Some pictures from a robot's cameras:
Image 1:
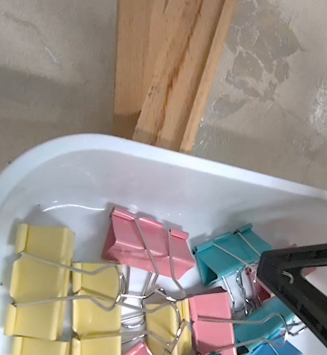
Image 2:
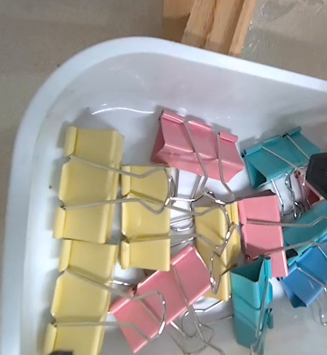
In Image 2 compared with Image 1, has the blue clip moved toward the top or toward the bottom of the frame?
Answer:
Toward the top.
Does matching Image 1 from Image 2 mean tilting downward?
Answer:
No.
